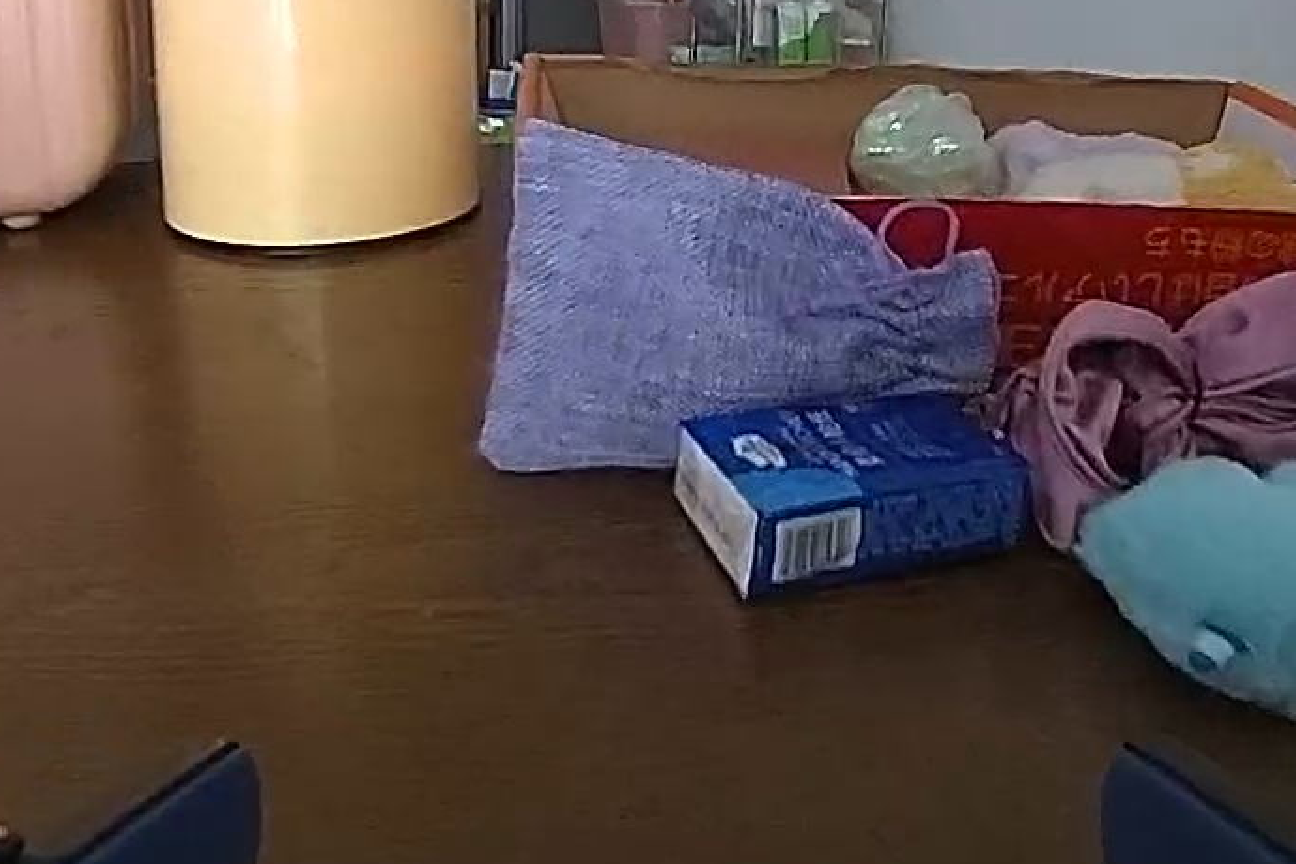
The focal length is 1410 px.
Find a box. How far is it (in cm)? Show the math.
Location: (793, 493)
Endpoints: (687, 514), (1020, 461)
Span in pixels = √((1020 − 687)² + (514 − 461)²) = 337 px
Actual span ≈ 8.3 cm
Distance from the camera = focal length × actual span / span in pixels = 1410 × 8.3 / 337 = 34.7 cm
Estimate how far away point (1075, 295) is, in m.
0.40
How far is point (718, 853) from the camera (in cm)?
24.8
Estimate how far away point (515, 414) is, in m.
0.37
